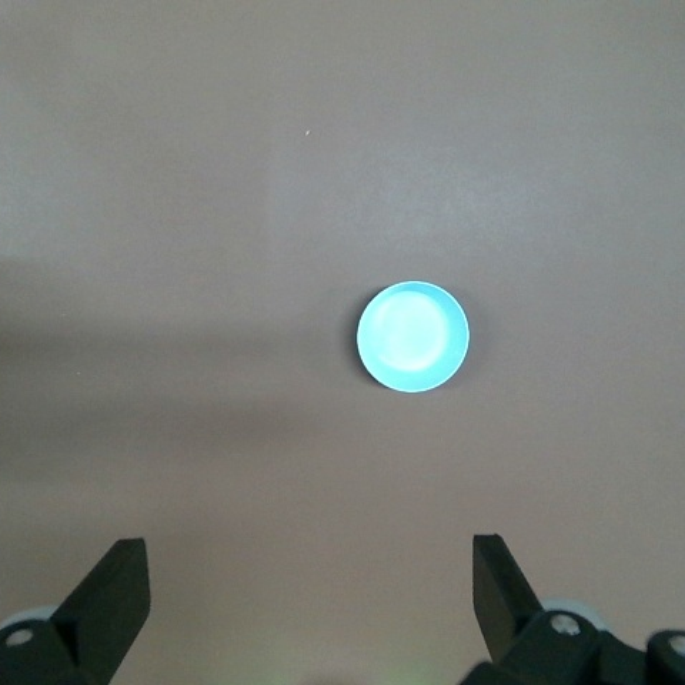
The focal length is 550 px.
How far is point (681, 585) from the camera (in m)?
0.69
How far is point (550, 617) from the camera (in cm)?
10.8
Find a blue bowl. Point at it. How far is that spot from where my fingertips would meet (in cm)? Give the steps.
Where the fingertips would meet: at (311, 545), depth ≈ 16.4 cm
Blue bowl: at (411, 331), depth ≈ 62.1 cm
Ahead = object depth - fingertip depth = 62.1 - 16.4 = 45.7 cm
Right of the fingertips ≈ 8.3 cm
Down from the fingertips ≈ -7.4 cm
Total distance = sqrt(ahead^2 + right^2 + down^2) = sqrt(45.7^2 + 8.3^2 + (-7.4)^2) = 47.0 cm
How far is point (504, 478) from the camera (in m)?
0.67
